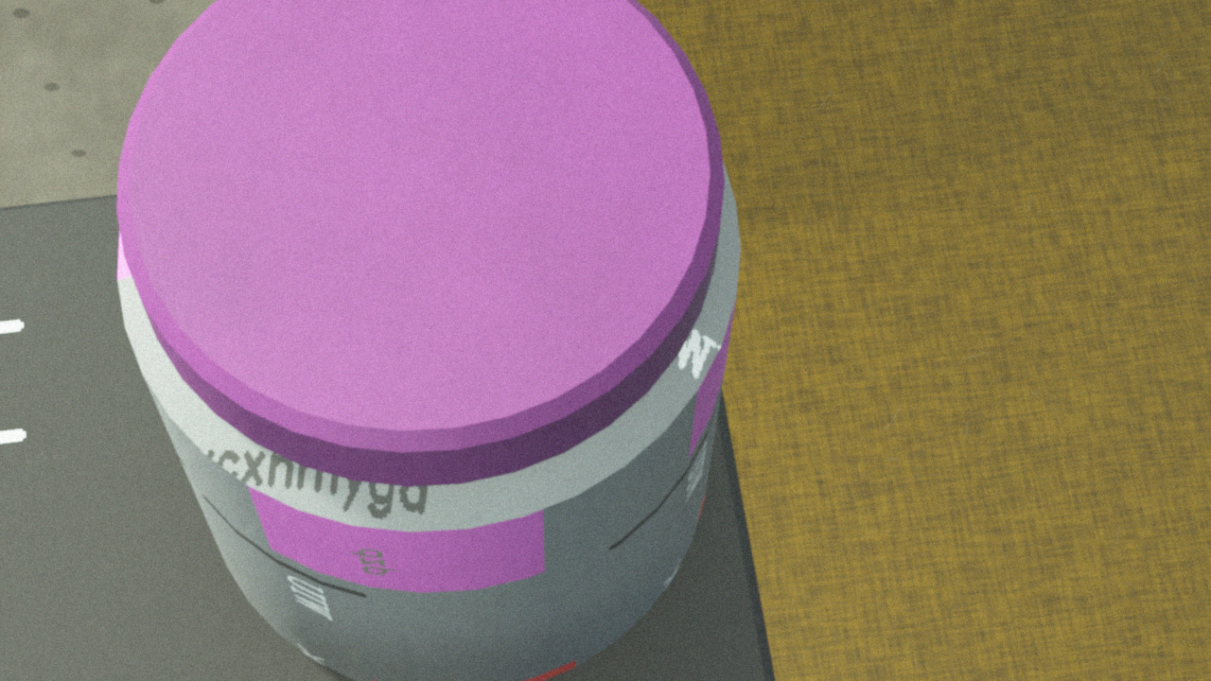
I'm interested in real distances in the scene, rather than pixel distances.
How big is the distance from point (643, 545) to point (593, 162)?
6.7 cm

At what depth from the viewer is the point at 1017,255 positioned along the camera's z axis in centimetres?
112.5

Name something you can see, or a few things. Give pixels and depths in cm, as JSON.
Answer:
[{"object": "jar", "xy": [434, 318], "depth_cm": 25.5}]

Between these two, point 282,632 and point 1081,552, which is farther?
point 1081,552

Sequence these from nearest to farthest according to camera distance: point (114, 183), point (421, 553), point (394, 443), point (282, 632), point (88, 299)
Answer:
1. point (394, 443)
2. point (421, 553)
3. point (282, 632)
4. point (88, 299)
5. point (114, 183)

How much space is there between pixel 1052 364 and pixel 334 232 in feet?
2.883

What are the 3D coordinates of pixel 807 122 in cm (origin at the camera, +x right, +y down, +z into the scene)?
(11.3, -12.2, 116.0)

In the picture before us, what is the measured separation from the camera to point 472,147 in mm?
266

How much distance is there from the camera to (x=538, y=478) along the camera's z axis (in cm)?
26.5

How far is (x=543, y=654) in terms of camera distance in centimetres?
32.1

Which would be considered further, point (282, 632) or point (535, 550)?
point (282, 632)

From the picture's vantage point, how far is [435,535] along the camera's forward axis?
0.873 ft

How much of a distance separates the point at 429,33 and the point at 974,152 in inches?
35.84

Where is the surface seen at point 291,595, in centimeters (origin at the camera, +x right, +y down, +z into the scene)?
(-4.6, 3.7, 30.5)

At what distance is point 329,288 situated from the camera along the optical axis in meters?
0.257

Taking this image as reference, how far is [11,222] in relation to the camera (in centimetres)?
37.5

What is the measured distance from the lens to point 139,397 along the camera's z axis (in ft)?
1.182

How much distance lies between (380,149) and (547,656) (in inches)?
3.74
